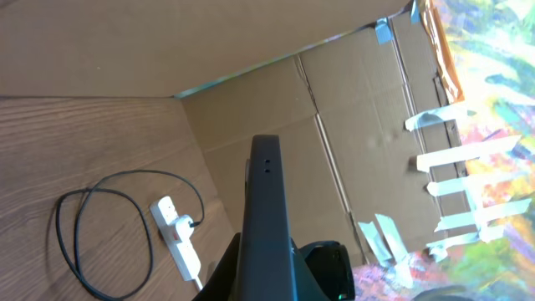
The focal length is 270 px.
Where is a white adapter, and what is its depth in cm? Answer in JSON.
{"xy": [175, 228], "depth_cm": 60.7}
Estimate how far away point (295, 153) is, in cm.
96.5
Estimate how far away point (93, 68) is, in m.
0.415
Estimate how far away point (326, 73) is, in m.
0.895
